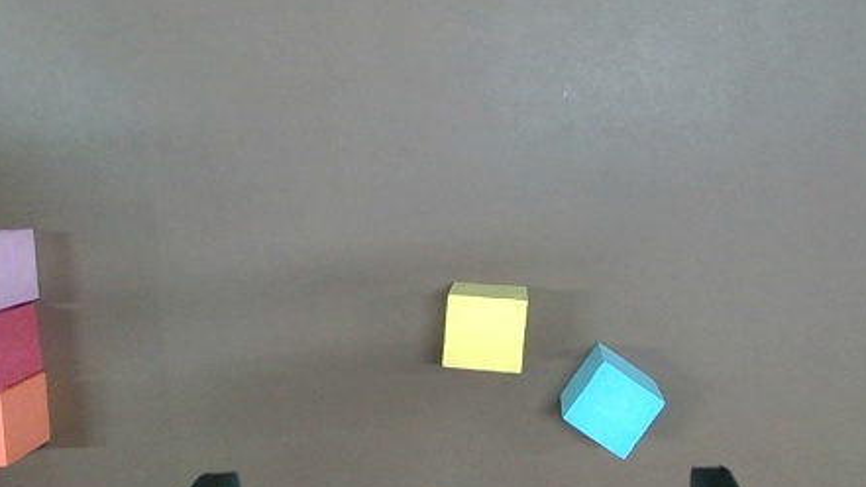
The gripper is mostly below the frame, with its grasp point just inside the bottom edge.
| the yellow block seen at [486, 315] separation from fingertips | 0.436 metres. |
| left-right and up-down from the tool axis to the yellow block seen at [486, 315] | 0.011 metres to the left / 0.080 metres down. |
